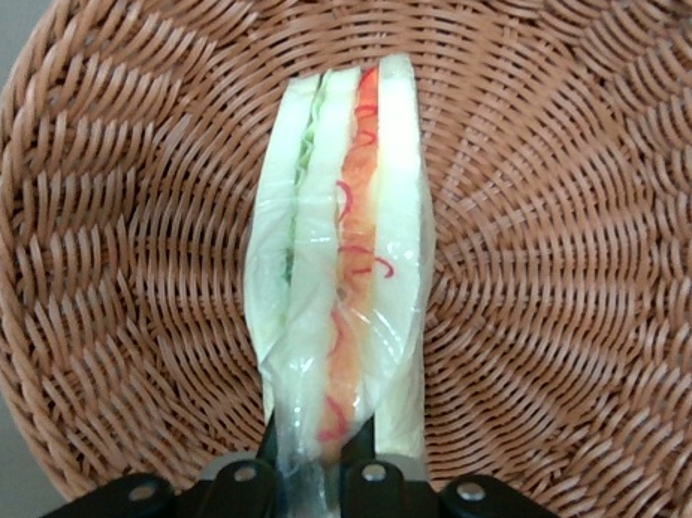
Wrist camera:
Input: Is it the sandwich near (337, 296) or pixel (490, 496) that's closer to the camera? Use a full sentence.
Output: When the sandwich near (337, 296) and pixel (490, 496) are compared by distance to the camera, the closer is pixel (490, 496).
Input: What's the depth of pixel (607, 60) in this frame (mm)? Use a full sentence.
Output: Pixel (607, 60) appears at a camera distance of 210 mm.
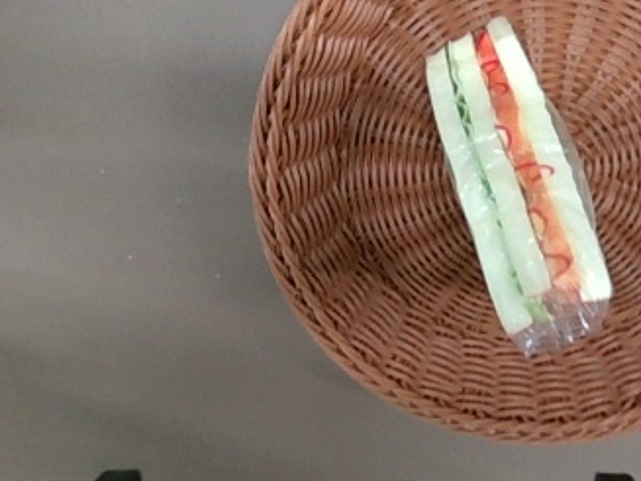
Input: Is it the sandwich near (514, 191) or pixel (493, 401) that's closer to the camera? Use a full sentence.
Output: When the sandwich near (514, 191) and pixel (493, 401) are compared by distance to the camera, the closer is the sandwich near (514, 191).
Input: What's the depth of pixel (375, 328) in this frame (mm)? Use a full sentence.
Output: Pixel (375, 328) appears at a camera distance of 421 mm.
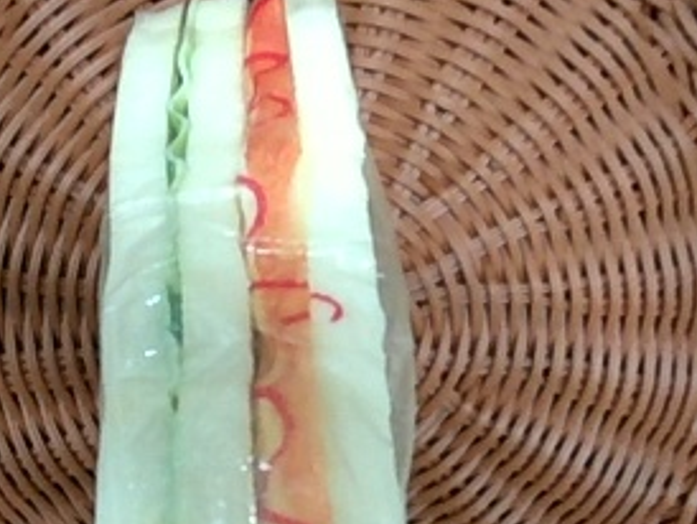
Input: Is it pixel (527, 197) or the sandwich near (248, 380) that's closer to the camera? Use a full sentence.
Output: When pixel (527, 197) and the sandwich near (248, 380) are compared by distance to the camera, the closer is the sandwich near (248, 380).
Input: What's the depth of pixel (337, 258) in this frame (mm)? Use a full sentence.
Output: Pixel (337, 258) appears at a camera distance of 171 mm.
